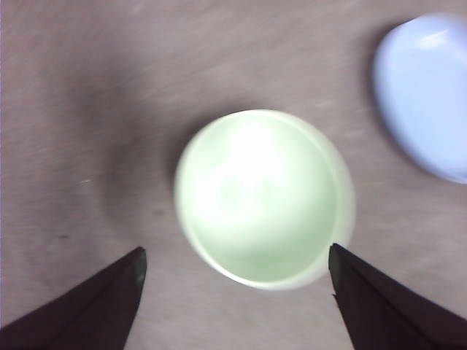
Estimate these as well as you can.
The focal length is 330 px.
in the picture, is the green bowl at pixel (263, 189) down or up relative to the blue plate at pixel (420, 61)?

down

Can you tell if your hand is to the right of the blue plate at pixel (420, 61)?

no

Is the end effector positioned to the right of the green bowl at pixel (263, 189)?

no

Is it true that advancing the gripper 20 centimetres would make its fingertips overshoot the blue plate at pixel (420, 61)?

no

